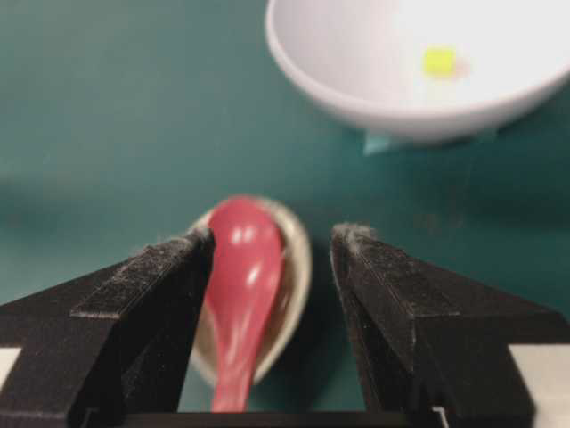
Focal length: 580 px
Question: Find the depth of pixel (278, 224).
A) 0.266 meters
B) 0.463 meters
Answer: A)

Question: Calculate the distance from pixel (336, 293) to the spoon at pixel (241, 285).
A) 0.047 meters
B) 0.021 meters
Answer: A)

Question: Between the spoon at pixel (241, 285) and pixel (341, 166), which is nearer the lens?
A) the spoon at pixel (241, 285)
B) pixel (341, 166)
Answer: A)

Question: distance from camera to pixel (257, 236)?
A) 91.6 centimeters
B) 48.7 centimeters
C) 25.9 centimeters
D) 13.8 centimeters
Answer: C)

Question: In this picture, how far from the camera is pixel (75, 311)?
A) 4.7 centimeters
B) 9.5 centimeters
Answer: B)

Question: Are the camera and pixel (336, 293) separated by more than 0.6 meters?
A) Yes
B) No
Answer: B)

